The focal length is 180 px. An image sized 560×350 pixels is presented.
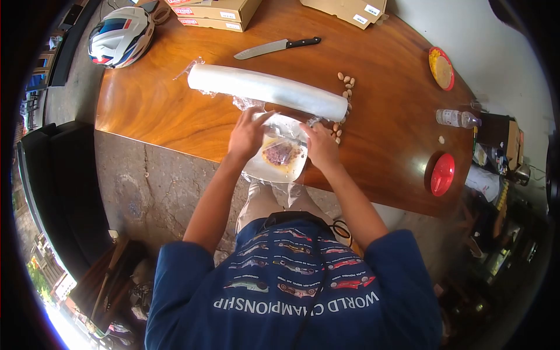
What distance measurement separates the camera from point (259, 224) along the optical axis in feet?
1.834

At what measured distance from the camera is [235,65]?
1.703 ft

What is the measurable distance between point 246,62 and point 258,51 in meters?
0.056

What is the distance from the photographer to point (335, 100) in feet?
1.679

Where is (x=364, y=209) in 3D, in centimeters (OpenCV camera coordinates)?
(18.7, 8.2, 40.5)

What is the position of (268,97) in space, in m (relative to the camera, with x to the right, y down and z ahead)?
(-0.059, -0.236, 0.502)

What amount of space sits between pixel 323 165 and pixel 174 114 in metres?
0.559

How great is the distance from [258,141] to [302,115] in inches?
7.85

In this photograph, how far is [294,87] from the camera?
49.1 centimetres

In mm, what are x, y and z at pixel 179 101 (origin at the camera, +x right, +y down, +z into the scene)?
(-399, -273, 532)

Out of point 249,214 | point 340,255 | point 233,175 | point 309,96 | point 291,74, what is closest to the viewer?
point 340,255

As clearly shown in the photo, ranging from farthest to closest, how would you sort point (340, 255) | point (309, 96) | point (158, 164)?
point (158, 164) > point (309, 96) > point (340, 255)

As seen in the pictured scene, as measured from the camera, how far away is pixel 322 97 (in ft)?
1.650

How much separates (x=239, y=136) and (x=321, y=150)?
221 millimetres

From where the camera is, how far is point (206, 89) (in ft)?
1.585

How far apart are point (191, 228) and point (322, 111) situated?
0.485 meters

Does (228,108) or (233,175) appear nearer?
(233,175)

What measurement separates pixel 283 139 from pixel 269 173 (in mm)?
128

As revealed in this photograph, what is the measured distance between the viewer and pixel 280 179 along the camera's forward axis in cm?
64.5

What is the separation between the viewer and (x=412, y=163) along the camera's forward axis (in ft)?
2.352

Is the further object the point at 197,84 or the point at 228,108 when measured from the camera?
the point at 228,108

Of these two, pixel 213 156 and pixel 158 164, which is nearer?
pixel 213 156

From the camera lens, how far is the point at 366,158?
2.201ft
